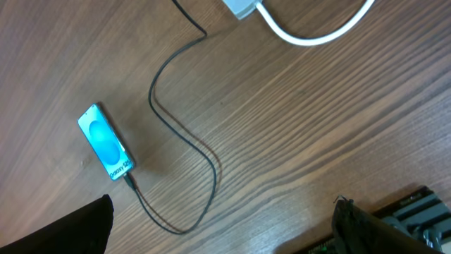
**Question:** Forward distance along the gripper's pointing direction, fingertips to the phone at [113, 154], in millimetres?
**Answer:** About 300 millimetres.

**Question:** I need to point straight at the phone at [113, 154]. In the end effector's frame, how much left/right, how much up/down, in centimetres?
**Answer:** 21.1 centimetres left, then 15.9 centimetres down.

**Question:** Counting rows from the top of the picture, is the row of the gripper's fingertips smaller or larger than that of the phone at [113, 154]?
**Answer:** Larger.

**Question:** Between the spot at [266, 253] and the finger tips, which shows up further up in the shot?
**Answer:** The finger tips.

